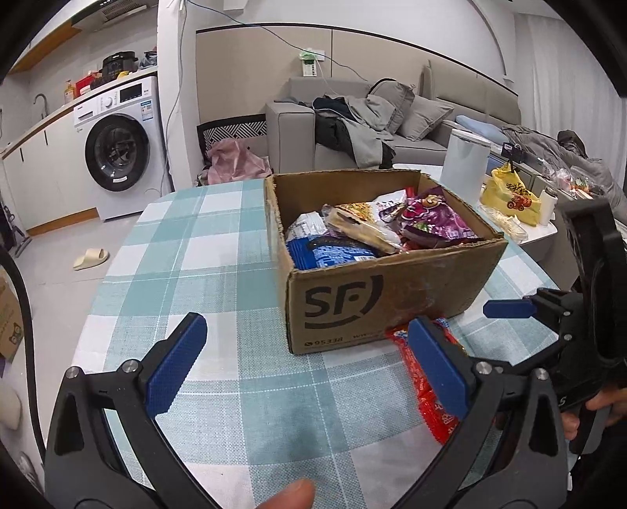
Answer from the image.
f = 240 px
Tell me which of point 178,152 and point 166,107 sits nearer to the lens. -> Point 166,107
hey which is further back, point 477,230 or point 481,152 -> Point 481,152
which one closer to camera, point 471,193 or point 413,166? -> Point 471,193
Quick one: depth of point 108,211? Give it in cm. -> Approx. 148.8 cm
